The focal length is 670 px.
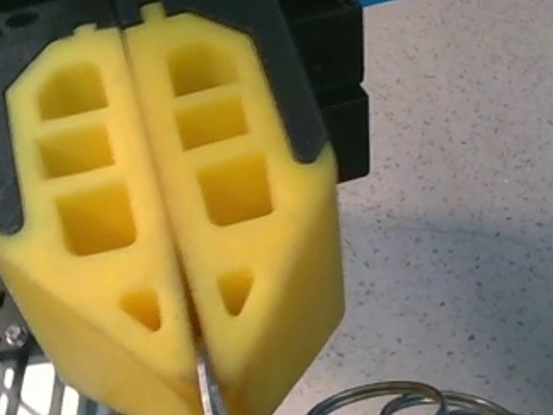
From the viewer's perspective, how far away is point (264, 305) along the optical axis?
3.35 inches

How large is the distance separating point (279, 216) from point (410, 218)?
37.4cm

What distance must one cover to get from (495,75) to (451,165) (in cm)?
10.9

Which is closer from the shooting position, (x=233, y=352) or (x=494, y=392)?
(x=233, y=352)

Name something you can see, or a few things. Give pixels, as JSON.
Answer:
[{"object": "keyring", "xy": [216, 397]}]

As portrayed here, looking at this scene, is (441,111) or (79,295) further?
(441,111)

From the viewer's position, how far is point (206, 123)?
0.101 meters

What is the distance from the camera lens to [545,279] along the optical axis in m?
0.401

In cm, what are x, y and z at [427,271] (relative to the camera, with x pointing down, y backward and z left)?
(4.0, -42.1, -9.4)

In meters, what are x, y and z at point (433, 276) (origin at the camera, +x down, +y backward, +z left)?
(0.043, -0.417, -0.096)

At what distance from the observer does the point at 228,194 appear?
0.097 metres

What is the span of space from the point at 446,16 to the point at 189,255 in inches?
22.89

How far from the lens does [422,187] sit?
0.471 meters

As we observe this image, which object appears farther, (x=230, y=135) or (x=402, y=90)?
(x=402, y=90)

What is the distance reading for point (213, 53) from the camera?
106 millimetres

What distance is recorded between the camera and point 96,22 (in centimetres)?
11.1

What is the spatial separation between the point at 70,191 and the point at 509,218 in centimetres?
39.1

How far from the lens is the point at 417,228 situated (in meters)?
0.446
